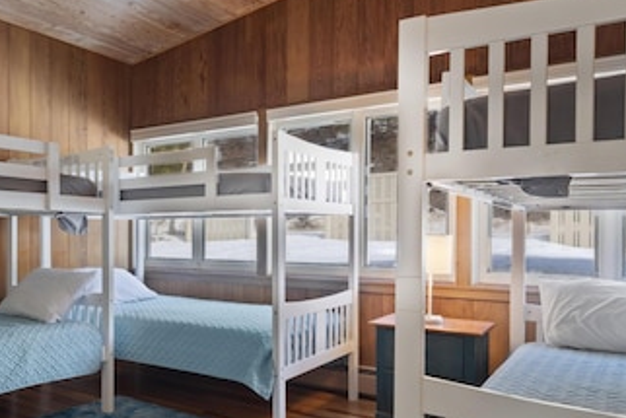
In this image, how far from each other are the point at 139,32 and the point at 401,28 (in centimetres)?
330

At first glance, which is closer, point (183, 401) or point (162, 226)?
point (183, 401)

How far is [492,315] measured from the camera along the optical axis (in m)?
3.58

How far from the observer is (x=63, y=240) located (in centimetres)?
423

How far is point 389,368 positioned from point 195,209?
1347 millimetres

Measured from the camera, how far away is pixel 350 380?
3735 mm

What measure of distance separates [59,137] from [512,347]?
10.9 feet

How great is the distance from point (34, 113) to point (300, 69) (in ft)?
6.37

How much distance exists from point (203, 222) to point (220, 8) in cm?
160

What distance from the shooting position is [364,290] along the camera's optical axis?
3.87m

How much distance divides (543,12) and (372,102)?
244cm

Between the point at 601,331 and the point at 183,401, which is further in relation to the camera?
the point at 183,401

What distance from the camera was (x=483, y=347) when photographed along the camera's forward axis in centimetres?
312

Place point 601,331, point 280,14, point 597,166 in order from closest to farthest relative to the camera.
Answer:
point 597,166 < point 601,331 < point 280,14

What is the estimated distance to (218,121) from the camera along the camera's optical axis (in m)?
4.35

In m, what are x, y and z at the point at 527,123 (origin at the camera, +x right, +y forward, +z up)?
(0.48, 1.48, 0.19)

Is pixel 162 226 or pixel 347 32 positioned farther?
pixel 162 226

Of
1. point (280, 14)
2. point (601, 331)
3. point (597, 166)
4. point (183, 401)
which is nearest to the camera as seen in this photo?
point (597, 166)

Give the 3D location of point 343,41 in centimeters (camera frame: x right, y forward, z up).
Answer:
(16, 393, 107)

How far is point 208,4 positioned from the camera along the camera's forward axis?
407 cm

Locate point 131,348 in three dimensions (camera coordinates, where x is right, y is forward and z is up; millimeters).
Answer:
(-1106, 3378, -851)

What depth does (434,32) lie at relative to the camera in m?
1.48

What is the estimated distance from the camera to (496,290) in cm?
358
